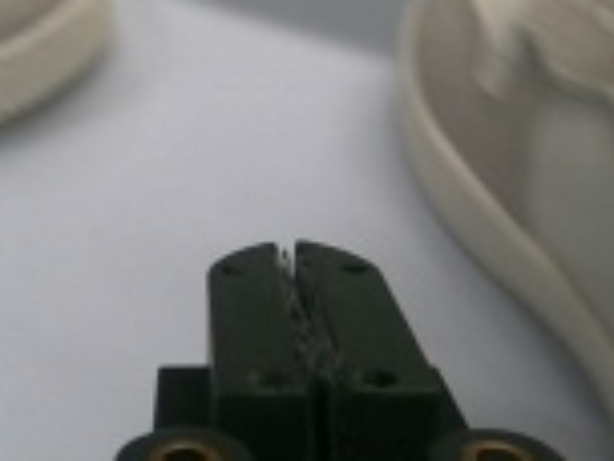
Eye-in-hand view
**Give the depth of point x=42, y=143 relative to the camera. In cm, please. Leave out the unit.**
20.1

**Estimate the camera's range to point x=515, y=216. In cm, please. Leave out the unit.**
15.5

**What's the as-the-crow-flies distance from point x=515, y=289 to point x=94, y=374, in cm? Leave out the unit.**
7.8

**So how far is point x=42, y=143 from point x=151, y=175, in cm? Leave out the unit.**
2.9

